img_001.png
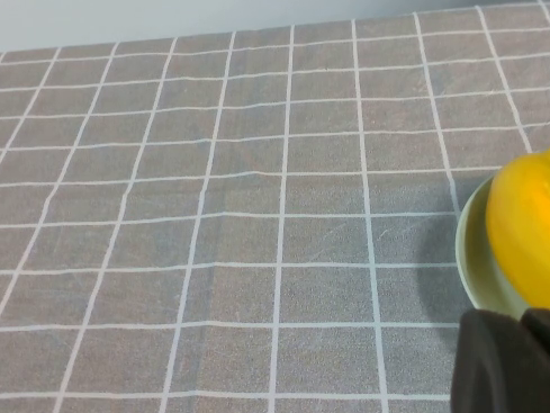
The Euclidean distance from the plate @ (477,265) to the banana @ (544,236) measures 39 mm.
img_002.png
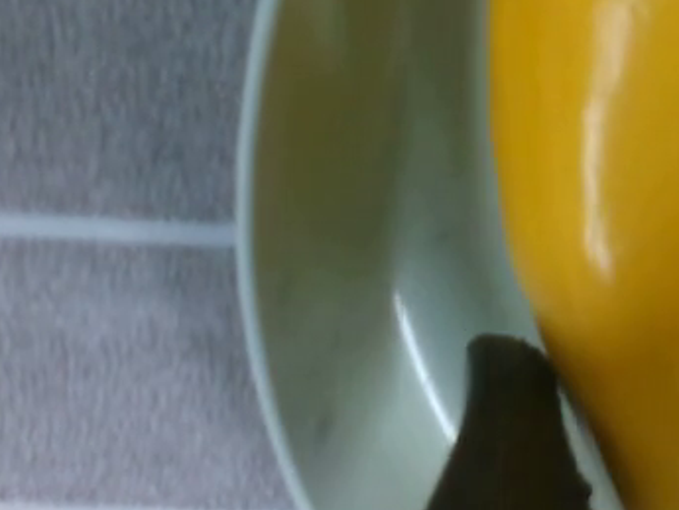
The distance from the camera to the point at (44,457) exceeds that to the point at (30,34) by 26 mm.
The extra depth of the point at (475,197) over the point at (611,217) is 34 mm.
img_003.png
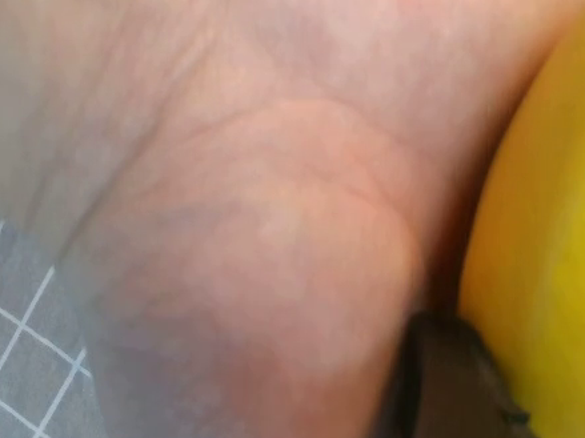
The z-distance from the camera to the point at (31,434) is 467 mm.
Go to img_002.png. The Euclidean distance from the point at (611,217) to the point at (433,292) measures 40 mm.
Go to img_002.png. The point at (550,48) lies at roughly 89 mm from the camera.
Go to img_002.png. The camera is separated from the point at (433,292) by 128 mm.
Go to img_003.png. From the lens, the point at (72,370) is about 452 mm away.
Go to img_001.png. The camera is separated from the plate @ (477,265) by 336 mm.
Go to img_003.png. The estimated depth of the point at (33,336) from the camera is 459 mm.
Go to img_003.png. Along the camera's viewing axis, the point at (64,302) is 450 mm out.
